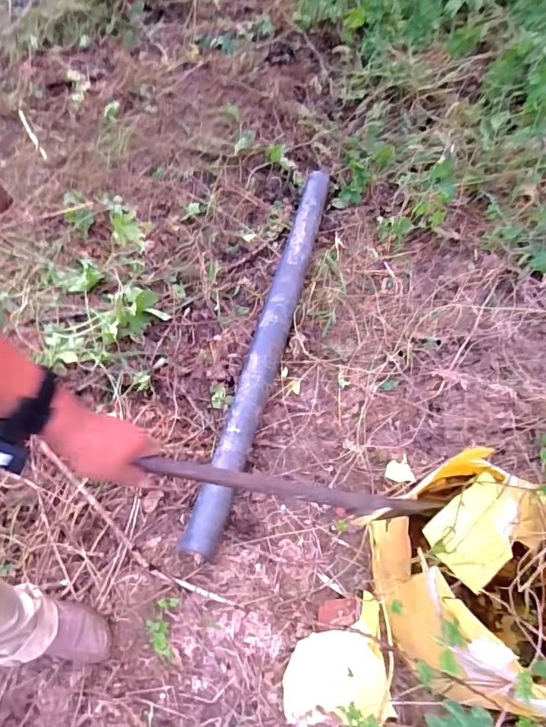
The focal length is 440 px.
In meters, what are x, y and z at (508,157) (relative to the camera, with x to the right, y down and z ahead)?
(0.719, -0.628, 1.447)

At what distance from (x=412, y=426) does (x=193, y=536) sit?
0.605m

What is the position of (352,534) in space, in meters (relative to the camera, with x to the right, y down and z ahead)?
(0.182, 0.397, 1.009)

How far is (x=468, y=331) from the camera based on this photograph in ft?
4.152

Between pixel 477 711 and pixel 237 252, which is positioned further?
pixel 237 252

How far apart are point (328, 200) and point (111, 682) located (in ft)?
4.827

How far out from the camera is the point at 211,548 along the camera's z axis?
2.973ft

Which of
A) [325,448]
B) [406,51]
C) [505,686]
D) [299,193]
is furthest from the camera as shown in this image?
[406,51]

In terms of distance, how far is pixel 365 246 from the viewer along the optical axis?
4.924ft

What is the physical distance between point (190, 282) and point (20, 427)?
997mm

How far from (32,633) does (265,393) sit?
70.0 cm

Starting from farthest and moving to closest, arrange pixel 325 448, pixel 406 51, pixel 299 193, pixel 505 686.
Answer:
1. pixel 406 51
2. pixel 299 193
3. pixel 325 448
4. pixel 505 686

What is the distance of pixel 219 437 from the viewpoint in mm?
1064

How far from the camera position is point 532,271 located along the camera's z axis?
1.318m

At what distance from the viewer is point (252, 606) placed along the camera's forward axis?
899mm

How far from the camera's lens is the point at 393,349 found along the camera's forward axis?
1265 mm

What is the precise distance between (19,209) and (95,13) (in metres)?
1.507

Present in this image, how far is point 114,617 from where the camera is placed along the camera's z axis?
2.910ft

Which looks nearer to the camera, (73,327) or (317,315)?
(73,327)

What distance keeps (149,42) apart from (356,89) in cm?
112.2

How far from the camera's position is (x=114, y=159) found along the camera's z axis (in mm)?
1630

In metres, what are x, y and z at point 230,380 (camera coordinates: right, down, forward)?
(-0.118, 0.051, 1.212)

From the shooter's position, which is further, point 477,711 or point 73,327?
point 73,327
